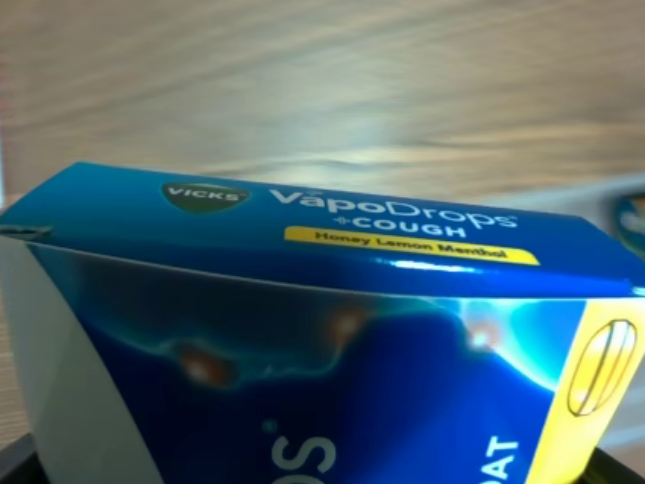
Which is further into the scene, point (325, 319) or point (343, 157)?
point (343, 157)
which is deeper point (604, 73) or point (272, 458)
point (604, 73)
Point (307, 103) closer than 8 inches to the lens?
nope
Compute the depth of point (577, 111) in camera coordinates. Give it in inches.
13.7 inches
